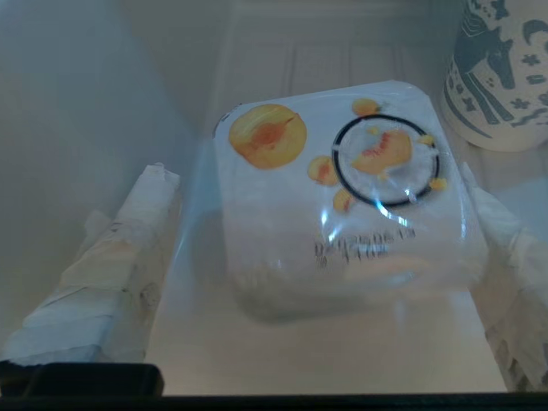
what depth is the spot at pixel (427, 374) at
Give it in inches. 5.1in
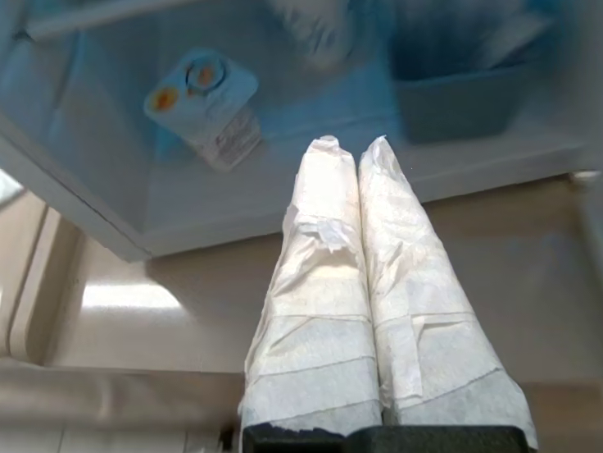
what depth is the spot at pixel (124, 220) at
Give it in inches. 14.6in
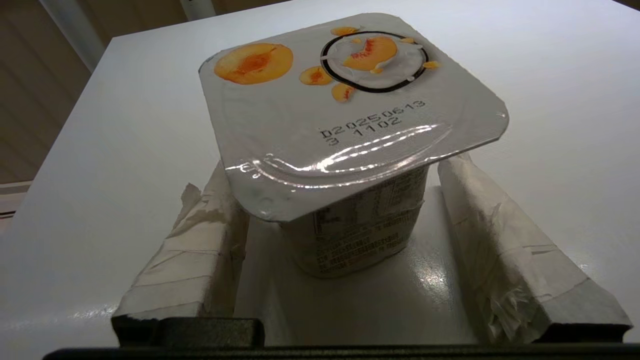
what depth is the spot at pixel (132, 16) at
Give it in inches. 21.7in
